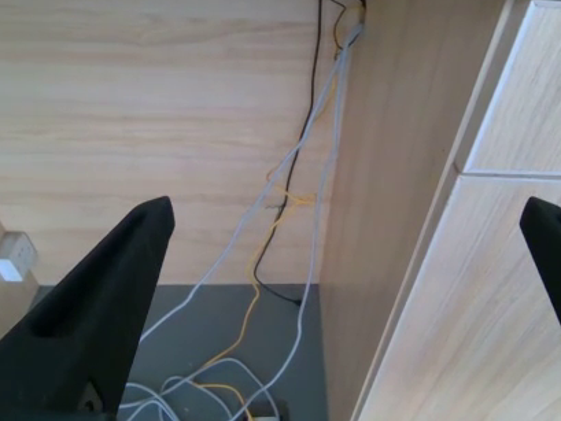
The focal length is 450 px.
Looking at this photo, what's the depth of the spot at <211, 221>?
A) 48.0 cm
B) 224.4 cm
C) 103.7 cm
D) 22.2 cm
C
Need depth of the spot at <295, 318> from the camera.
A) 206.8 cm
B) 111.2 cm
B
So how far away from us is the spot at <454, 32> in this picture?
A) 34.5 cm
B) 62.9 cm
A
Report the depth value at the spot at <11, 130>.
A) 87.6 cm
B) 51.3 cm
C) 149.6 cm
D) 30.0 cm
A
Which has the larger depth value, the spot at <96, 198> or the spot at <468, 366>?
A) the spot at <96, 198>
B) the spot at <468, 366>
A
Work out how far the spot at <257, 166> is from the camera's viewpoint.
A) 92.4 cm
B) 54.8 cm
A
Between the spot at <211, 221> and the spot at <11, 130>, what's the distance?
A) 41.2 cm
B) 14.8 cm
C) 68.7 cm
D) 24.7 cm
A
